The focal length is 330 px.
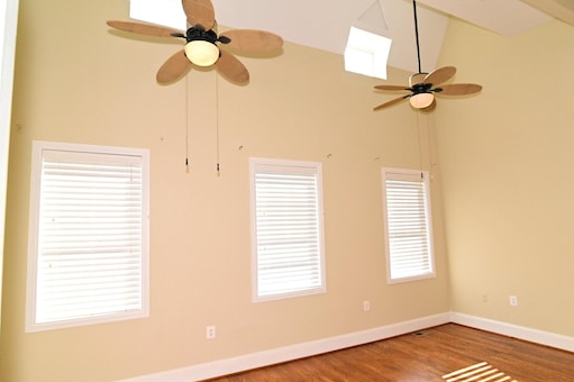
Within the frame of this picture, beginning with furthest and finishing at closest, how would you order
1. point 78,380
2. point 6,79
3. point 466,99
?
point 466,99
point 78,380
point 6,79

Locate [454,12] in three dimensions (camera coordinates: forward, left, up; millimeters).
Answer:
(3653, -1866, 1973)

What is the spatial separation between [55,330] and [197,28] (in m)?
2.77

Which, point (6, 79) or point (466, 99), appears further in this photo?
point (466, 99)

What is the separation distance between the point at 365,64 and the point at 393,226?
2417 mm

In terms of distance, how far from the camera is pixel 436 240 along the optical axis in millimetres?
5056

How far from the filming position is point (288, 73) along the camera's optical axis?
14.0 ft

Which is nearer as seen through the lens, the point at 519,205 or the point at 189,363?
the point at 189,363

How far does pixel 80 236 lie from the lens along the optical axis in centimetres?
319

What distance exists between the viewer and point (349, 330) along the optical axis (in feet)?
13.7

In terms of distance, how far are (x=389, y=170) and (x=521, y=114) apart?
1809 mm

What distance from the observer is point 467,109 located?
189 inches

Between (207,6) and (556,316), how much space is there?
478cm

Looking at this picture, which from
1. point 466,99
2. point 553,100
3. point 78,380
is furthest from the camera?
point 466,99

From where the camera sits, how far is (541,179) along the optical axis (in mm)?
3895

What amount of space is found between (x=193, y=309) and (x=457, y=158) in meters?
4.23

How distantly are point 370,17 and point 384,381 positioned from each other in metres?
4.41

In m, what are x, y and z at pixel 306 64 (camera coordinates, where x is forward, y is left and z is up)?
(4.39, -0.26, 1.63)

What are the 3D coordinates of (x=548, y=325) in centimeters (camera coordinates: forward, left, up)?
(375, -317, -163)

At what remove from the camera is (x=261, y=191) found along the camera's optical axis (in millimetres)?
3976

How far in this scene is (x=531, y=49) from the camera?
13.3 feet

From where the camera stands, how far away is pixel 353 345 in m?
4.15

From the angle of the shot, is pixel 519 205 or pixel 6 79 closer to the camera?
pixel 6 79
